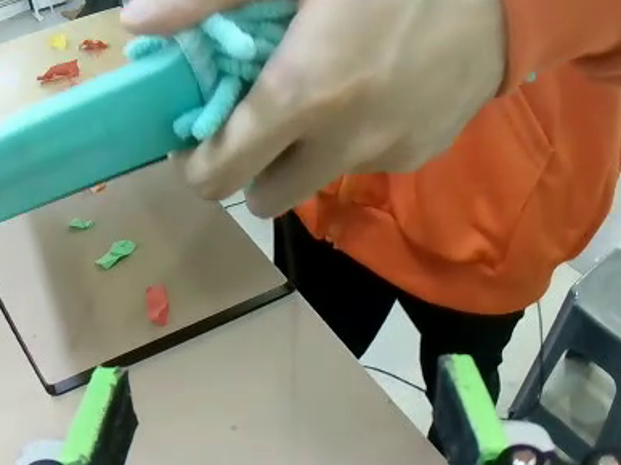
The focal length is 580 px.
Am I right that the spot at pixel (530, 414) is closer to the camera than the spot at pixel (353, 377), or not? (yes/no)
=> No.
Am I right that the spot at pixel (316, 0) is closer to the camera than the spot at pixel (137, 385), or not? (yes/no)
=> Yes.
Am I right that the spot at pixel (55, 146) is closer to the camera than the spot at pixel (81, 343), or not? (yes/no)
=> Yes.
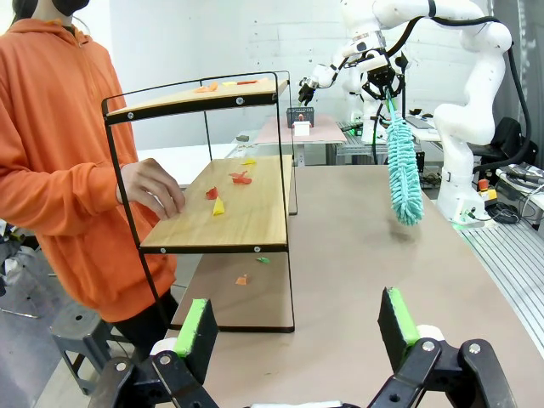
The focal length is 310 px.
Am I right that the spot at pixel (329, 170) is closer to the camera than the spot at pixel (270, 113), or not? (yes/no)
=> Yes.
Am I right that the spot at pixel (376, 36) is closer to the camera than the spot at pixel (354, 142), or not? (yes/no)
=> Yes.
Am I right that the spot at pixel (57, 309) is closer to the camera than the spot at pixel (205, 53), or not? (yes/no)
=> Yes.
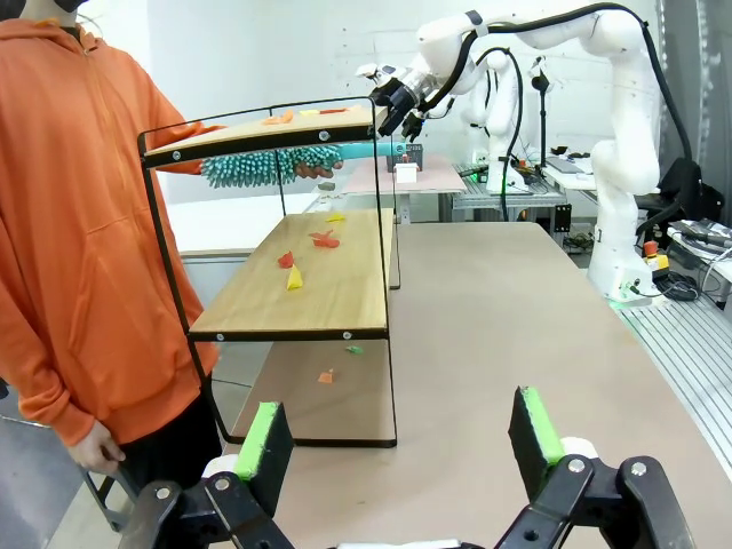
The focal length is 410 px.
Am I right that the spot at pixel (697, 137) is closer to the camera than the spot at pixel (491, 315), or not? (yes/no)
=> No.
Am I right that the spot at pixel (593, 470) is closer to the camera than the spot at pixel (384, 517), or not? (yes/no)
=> Yes.
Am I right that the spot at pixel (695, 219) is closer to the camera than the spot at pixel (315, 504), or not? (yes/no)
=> No.
